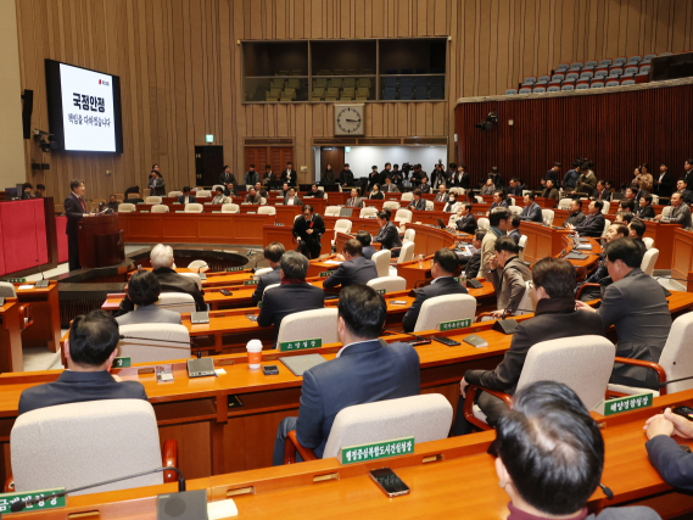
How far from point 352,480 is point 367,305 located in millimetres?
762

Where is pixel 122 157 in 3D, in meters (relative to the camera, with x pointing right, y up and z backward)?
(-5.89, 2.69, -15.40)

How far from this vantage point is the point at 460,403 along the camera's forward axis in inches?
121

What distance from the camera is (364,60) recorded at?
62.9ft

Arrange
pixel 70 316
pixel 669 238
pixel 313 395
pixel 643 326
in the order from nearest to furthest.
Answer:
pixel 313 395
pixel 643 326
pixel 70 316
pixel 669 238

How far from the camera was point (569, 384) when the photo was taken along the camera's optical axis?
2.36 metres

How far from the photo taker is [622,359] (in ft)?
9.55

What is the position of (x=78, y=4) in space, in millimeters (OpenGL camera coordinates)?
(-6119, 5844, -13412)

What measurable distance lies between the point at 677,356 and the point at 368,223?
27.4 ft

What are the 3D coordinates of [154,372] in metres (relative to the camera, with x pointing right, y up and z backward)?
(-0.90, -0.53, -2.75)

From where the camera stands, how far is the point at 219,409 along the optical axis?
257cm

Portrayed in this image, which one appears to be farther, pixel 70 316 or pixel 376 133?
pixel 376 133

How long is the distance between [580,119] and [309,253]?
313 inches

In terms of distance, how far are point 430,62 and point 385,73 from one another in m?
1.55

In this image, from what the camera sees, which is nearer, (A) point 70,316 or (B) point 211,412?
(B) point 211,412

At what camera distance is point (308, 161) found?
18.2 meters

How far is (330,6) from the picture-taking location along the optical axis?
17390 millimetres

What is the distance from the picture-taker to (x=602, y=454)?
1126 millimetres

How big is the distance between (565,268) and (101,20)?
48.5ft

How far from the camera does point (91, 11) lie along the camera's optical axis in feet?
45.7

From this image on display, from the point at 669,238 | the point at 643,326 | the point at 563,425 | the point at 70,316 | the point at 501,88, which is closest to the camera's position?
the point at 563,425

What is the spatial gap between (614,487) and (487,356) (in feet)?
4.65

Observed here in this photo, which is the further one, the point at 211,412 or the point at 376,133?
the point at 376,133
